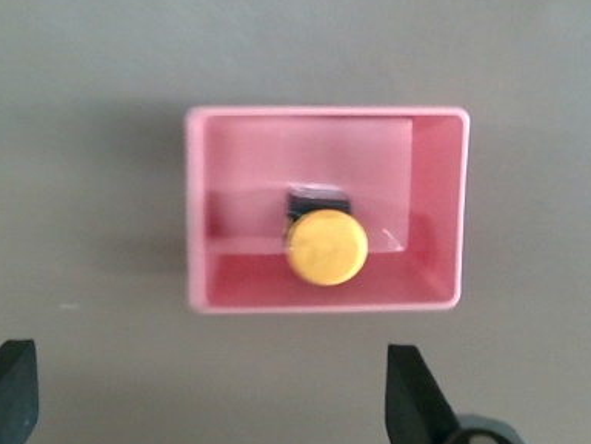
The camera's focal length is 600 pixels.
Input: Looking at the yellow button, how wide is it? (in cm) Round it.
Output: approx. 4 centimetres
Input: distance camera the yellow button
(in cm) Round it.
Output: approx. 30 centimetres
